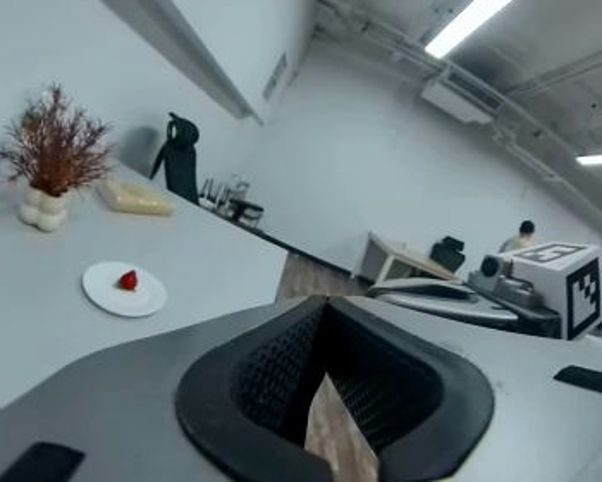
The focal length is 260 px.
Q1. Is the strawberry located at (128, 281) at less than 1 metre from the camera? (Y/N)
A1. Y

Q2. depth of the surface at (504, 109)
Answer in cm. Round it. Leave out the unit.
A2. 279

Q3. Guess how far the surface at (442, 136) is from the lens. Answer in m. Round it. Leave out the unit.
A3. 3.34

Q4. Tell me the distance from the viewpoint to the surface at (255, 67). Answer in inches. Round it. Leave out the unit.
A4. 74

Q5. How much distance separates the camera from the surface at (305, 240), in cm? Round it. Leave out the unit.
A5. 375

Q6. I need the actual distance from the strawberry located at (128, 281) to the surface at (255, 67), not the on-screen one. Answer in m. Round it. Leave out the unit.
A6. 2.11

